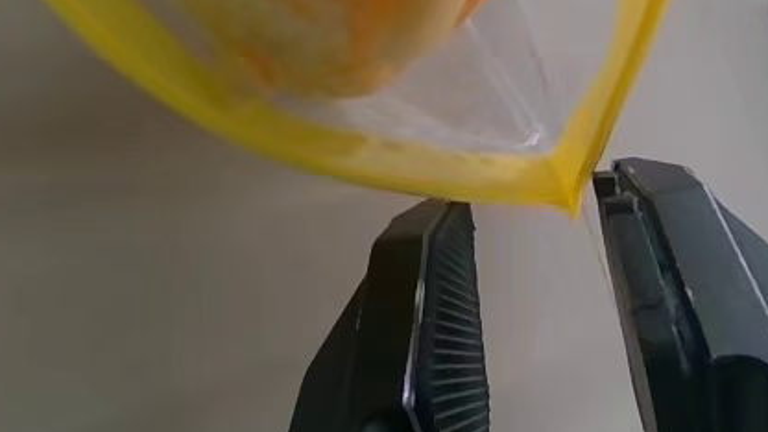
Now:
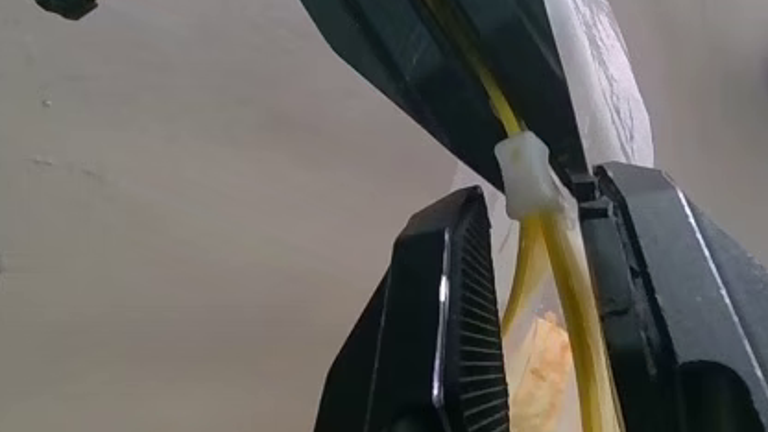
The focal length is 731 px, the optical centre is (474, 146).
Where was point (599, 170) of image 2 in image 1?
on the gripper
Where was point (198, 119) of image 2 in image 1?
out of view
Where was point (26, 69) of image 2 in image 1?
out of view
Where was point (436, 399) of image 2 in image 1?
on the gripper
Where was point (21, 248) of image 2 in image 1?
out of view
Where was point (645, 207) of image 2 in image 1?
on the gripper
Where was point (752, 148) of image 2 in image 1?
out of view
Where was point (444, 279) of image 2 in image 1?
on the gripper
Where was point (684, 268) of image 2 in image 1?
on the gripper
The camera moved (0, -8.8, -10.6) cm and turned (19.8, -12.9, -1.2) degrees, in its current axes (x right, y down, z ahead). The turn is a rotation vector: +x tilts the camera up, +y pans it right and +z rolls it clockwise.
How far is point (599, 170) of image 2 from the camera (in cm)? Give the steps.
Same point in image 1: it moves with the camera, so can't triangulate
Depth by eye ~ 9.1 cm
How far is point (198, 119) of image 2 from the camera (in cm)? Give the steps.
Same point in image 1: out of view, so can't triangulate
Depth by eye ~ 21.0 cm
